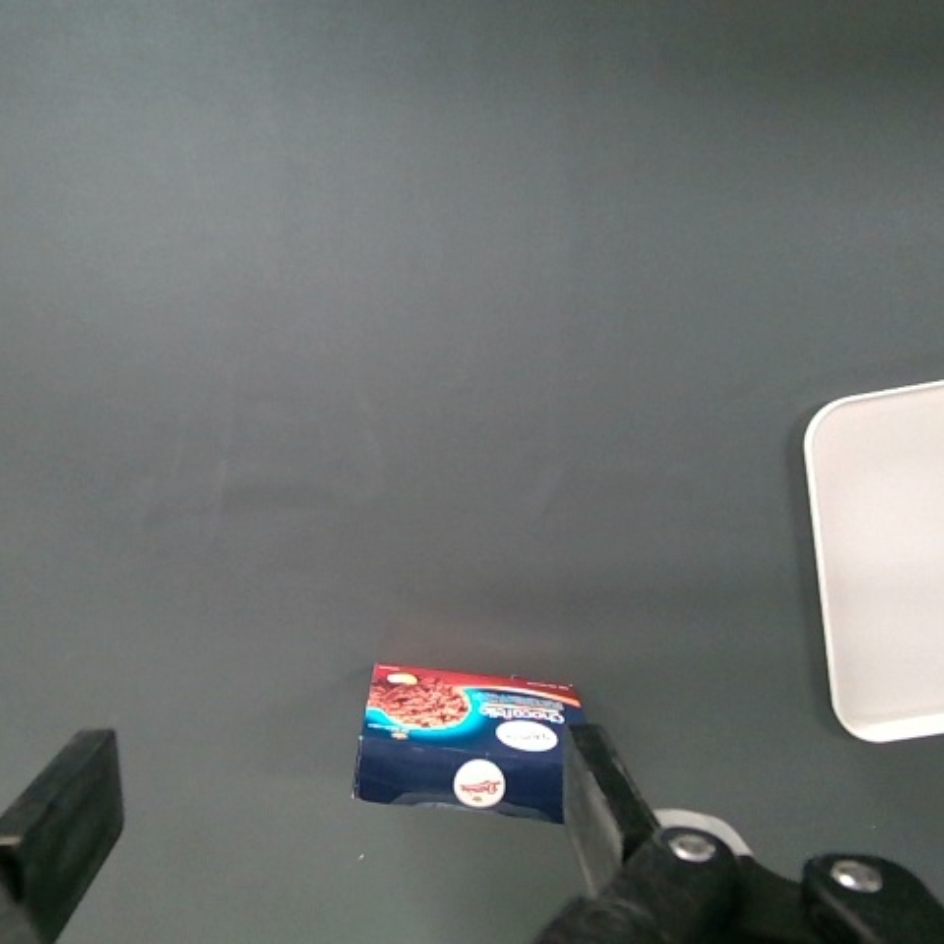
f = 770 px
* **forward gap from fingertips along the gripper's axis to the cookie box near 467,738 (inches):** 12.1
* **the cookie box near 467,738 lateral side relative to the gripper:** right
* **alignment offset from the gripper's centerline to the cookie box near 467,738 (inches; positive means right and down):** (2.5, 6.6)
